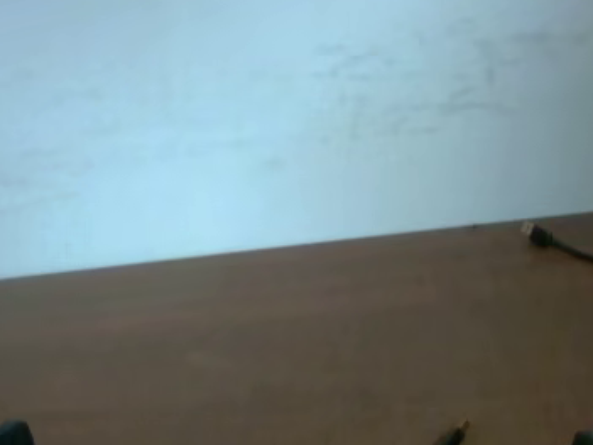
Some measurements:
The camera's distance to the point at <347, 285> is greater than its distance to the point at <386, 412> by 0.167 m.
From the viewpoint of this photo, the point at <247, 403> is 0.396 m away.
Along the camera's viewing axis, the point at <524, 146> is 0.576 m out.
